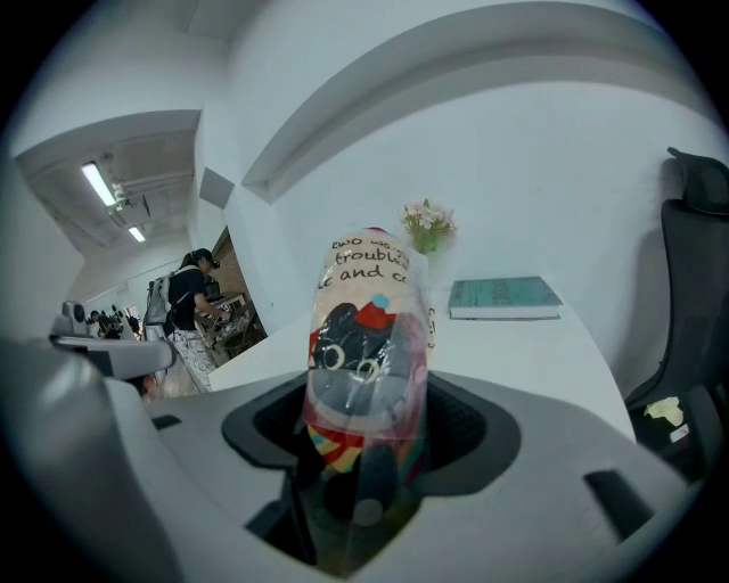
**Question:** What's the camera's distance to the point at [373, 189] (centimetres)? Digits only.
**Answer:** 54.0

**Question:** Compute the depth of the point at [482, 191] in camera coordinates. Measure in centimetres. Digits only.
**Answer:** 36.3

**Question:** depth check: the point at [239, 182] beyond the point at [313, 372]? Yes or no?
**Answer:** yes

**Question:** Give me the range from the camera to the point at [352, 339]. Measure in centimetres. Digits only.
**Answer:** 7.7

